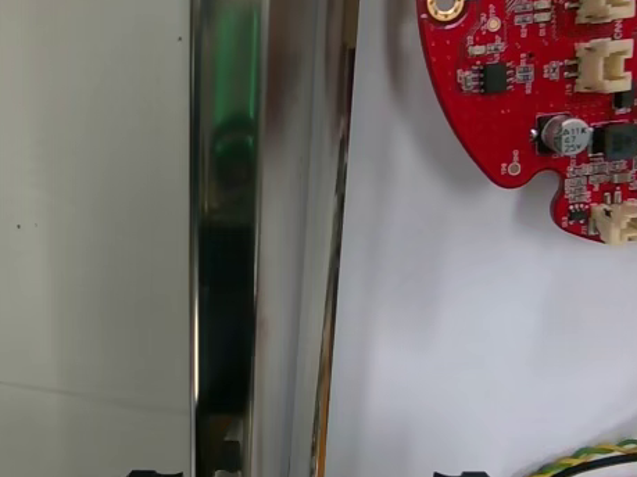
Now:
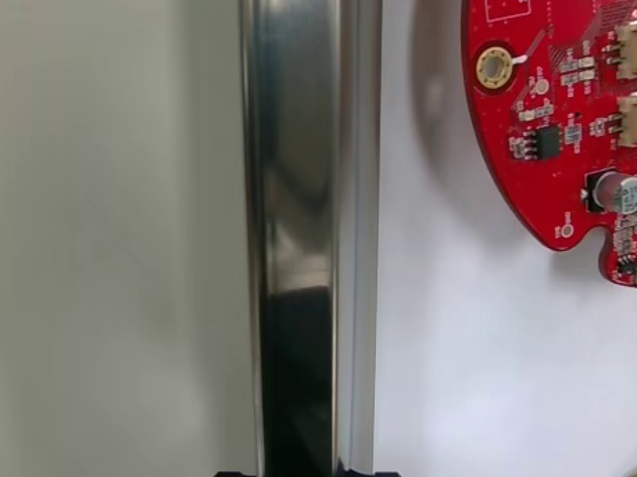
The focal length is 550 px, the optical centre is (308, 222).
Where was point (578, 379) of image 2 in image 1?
out of view
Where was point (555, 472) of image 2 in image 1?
out of view
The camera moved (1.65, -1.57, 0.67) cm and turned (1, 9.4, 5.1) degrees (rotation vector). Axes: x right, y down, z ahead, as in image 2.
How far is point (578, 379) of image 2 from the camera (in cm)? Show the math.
Match in image 1: out of view, so can't triangulate
Depth ≈ 12.1 cm
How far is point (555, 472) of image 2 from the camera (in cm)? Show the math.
Match in image 1: out of view, so can't triangulate
Depth ≈ 12.8 cm
